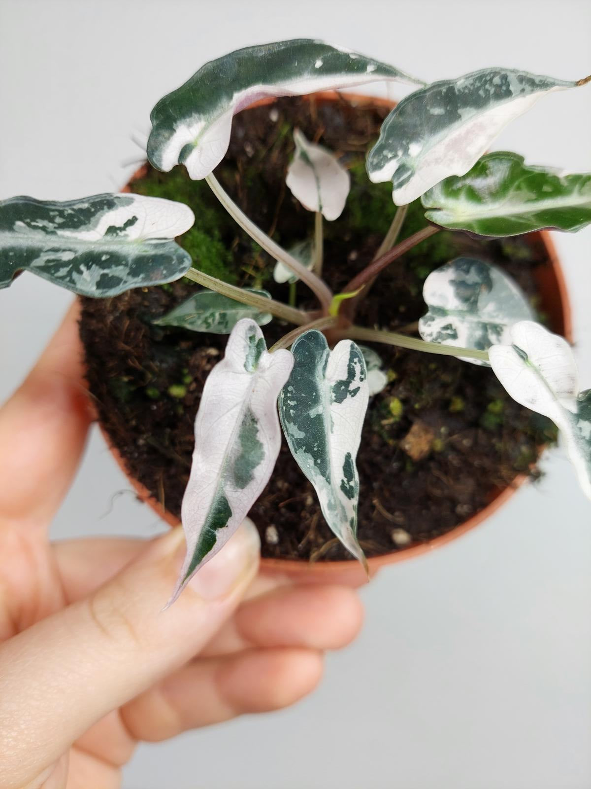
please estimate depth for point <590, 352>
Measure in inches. The estimated depth of point <590, 352> from the camera is 9.9 inches.
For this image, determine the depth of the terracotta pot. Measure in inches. The estimated depth of the terracotta pot from the camera is 8.0 inches.
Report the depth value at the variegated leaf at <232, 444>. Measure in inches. As far as I can tell, the variegated leaf at <232, 444> is 5.8 inches from the camera.
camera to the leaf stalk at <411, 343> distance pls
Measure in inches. Measured from the camera, the leaf stalk at <411, 343> is 6.8 inches away.
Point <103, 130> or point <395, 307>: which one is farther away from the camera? Checking point <103, 130> against point <395, 307>, the farther from the camera turns out to be point <103, 130>.
